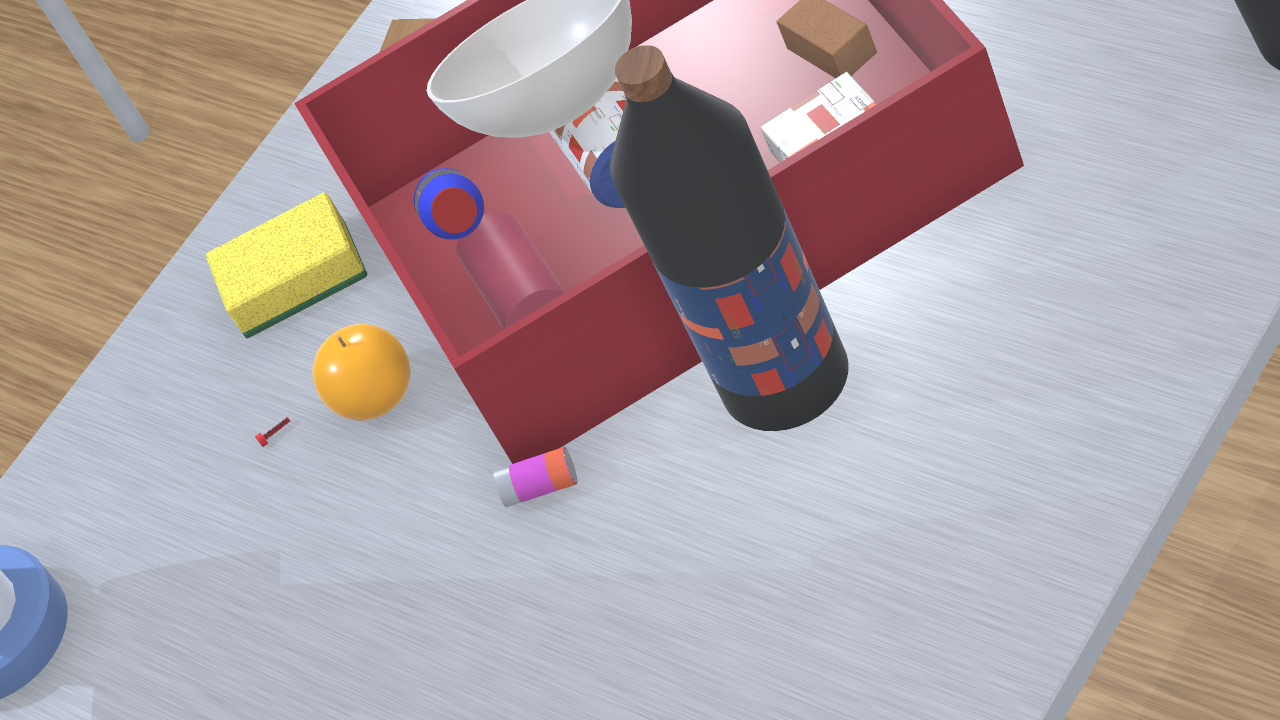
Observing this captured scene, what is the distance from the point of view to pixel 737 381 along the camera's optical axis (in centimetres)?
182.6

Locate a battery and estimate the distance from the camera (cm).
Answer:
(535,477), 187.3 cm

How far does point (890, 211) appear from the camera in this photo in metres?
1.903

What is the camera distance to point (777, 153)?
1985 millimetres

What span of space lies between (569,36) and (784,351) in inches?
13.63

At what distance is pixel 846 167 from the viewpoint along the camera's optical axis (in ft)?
6.093

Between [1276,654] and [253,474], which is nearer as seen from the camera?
[253,474]

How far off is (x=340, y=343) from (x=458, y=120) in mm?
172

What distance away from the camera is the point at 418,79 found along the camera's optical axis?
204.4cm

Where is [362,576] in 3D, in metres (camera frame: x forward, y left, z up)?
(1.899, 0.185, -0.144)

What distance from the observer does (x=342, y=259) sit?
204.2 centimetres

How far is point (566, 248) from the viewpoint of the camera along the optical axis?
2014 mm

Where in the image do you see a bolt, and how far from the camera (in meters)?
[271, 432], 1.993 meters

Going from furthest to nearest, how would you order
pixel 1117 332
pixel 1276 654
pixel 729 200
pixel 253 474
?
pixel 1276 654 > pixel 253 474 > pixel 1117 332 > pixel 729 200

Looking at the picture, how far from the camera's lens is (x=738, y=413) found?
6.115 feet

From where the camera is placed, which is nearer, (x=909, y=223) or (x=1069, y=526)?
(x=1069, y=526)

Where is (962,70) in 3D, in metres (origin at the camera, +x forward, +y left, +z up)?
(1.846, -0.209, 0.187)

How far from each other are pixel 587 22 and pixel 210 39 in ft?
6.009

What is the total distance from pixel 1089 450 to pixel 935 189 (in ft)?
0.755
